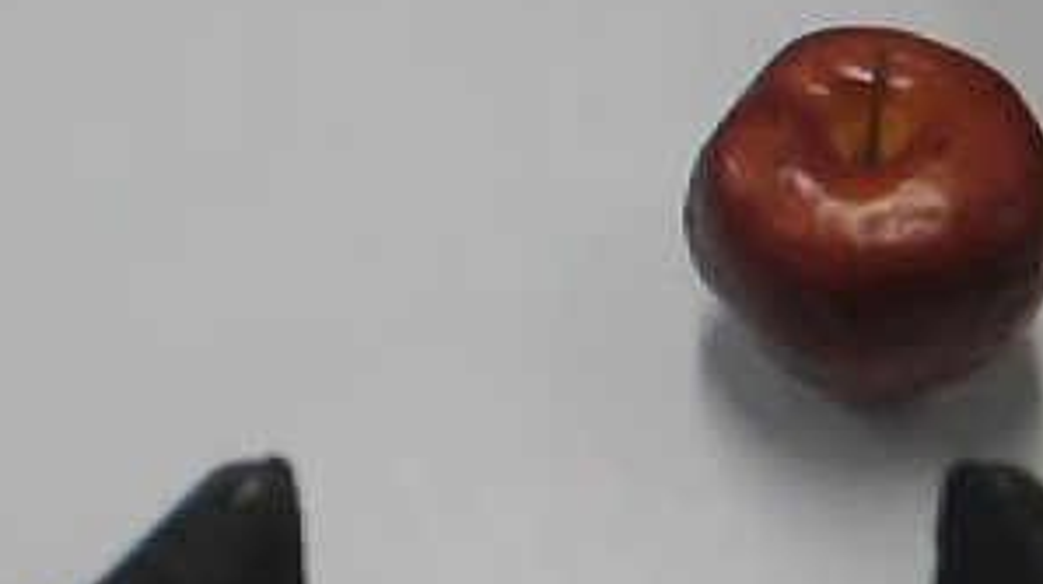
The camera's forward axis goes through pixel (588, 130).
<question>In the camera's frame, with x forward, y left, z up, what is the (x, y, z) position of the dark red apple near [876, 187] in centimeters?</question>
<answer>(33.5, -5.6, -1.1)</answer>
